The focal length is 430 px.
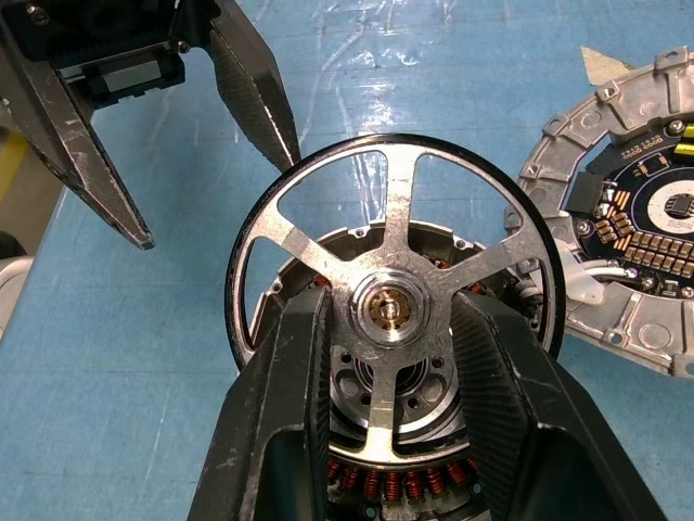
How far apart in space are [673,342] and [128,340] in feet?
0.65

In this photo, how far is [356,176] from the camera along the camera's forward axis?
0.21m

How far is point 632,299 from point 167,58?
167mm

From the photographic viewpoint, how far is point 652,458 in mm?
149

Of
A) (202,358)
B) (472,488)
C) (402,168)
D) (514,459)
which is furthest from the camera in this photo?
(202,358)

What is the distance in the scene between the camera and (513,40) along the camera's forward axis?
0.819 feet

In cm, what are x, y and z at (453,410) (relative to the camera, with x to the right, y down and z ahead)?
(3.1, 4.2, 12.1)

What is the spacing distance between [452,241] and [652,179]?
0.06 meters

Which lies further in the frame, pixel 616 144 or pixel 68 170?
pixel 616 144

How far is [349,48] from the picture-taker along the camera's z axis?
0.848 ft

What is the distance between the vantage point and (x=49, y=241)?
217 millimetres

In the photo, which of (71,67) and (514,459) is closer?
(514,459)

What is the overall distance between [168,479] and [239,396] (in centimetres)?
12.5

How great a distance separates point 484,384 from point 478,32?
24.8 cm

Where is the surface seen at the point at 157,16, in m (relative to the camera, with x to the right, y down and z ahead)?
(-0.063, -0.083, 0.143)

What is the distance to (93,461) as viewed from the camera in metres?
0.17

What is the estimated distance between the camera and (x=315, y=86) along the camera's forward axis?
0.25 m

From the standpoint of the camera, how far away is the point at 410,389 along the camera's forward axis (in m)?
0.12

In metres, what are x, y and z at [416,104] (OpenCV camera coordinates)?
(0.040, -0.086, 0.234)

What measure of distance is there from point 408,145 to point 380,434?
0.07m

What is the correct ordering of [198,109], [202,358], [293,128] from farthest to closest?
[198,109], [202,358], [293,128]

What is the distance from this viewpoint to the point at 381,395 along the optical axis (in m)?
0.10

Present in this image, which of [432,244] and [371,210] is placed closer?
[432,244]
